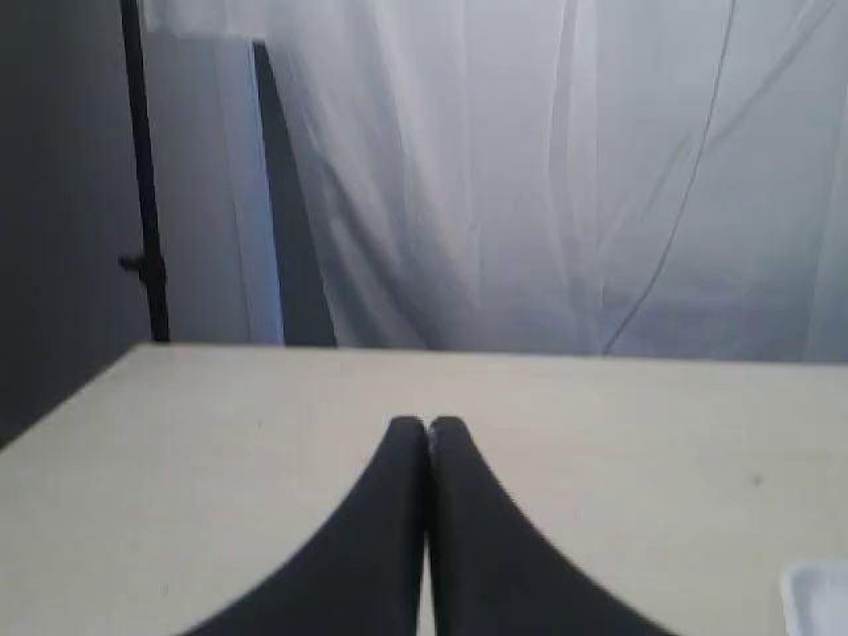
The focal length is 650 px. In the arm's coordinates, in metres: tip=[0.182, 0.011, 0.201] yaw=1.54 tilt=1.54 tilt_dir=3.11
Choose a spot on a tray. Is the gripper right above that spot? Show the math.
Tray: at (820, 591)
Spot straight below the gripper: below the picture
Offset right in the picture ≈ 0.227 m
Offset up in the picture ≈ 0.190 m
Picture right, in the arm's axes = (cos(yaw), sin(yaw)) = (cos(1.54), sin(1.54)) = (0.031, 1.000)
Picture up, in the arm's axes = (-sin(yaw), cos(yaw)) = (-1.000, 0.031)
Move = offset right × picture right + offset up × picture up = 0.227 × (0.031, 1.000) + 0.190 × (-1.000, 0.031) = (-0.183, 0.233) m
Target = tip + move = (0.182, 0.011) + (-0.183, 0.233) = (-0.001, 0.244) m
Distance to move = √((-0.183)² + 0.233²) = 0.296 m
Lined up (within 0.02 m)? 0.296 ≥ 0.02, so no
